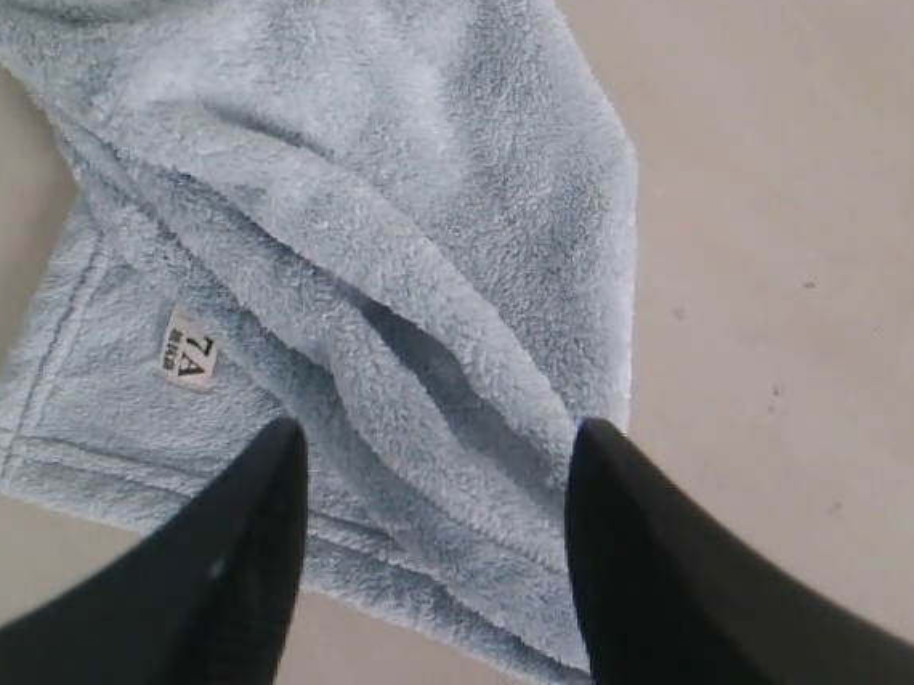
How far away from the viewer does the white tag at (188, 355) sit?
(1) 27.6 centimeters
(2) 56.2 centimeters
(1)
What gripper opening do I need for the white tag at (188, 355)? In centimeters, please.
1.9 centimeters.
